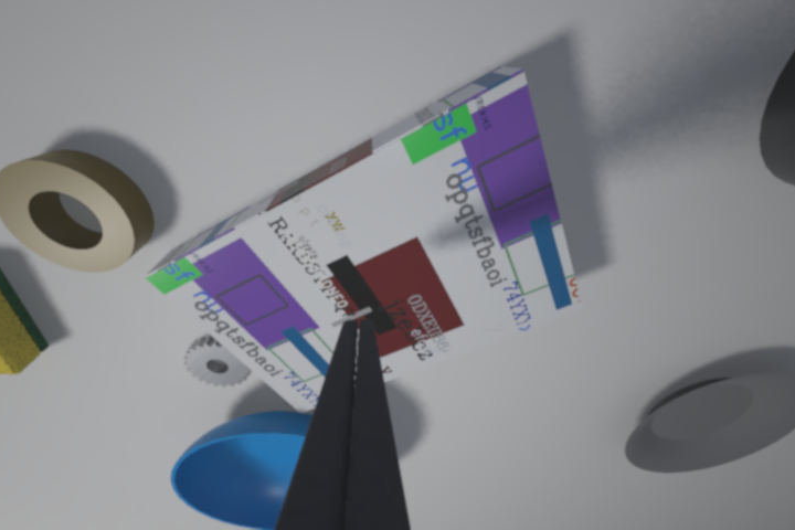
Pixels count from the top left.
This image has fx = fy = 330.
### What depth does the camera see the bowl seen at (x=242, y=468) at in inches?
12.4 inches

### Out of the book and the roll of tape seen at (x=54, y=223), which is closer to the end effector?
the book

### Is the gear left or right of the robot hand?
left

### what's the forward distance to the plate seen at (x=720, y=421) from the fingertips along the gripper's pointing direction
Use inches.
2.5 inches

